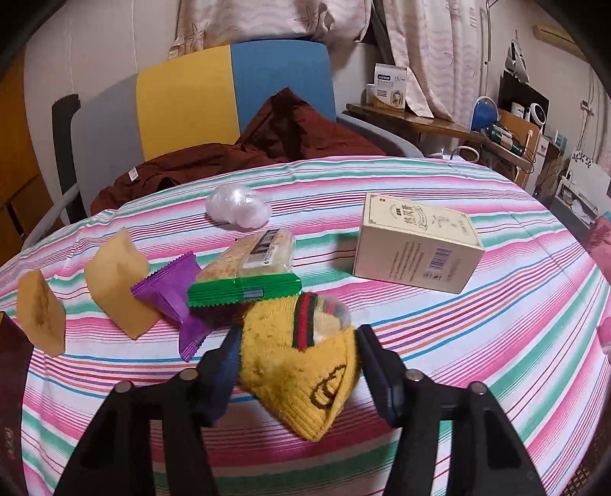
**I'd like to know which is nearer the camera: the yellow knit sock at (290, 366) or the purple packet at (172, 294).**
yellow knit sock

**What's the camera depth reading for the striped tablecloth at (497, 324) (cm)? Round it.**
13

**quick q: the maroon cloth at (275, 141) farther from cam than the point at (357, 356)? Yes or no?**
yes

**Is it the chair at (229, 92) or the point at (417, 426) that's closer to the camera?**
point at (417, 426)

**i need the depth for the green cracker packet at (248, 267)
Answer in cm. Round it.**
12

